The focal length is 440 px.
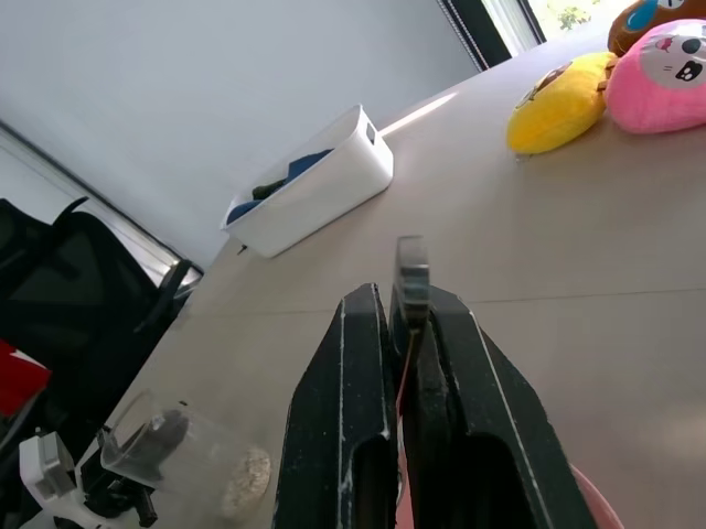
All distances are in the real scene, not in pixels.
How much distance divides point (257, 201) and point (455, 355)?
0.548m

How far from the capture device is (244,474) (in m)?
0.339

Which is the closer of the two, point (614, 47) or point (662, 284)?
point (662, 284)

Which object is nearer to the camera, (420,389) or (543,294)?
(420,389)

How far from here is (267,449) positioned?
0.360 meters

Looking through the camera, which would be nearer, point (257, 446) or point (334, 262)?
point (257, 446)

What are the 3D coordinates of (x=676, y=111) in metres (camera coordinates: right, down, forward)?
(0.197, -0.091, 0.259)

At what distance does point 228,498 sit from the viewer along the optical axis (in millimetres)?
333

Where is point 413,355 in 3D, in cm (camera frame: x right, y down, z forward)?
(1.0, 1.4, 6.7)

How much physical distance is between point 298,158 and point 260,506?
1.400 feet

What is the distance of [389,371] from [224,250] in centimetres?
80.9

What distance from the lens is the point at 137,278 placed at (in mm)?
1209

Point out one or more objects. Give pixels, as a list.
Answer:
- black office chair (66, 299)

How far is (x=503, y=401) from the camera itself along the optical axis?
0.199ft

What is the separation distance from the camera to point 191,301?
2.600 ft

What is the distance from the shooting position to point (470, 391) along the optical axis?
6.1cm

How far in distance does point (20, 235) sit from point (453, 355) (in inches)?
53.44

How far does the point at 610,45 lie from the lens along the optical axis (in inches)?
13.05
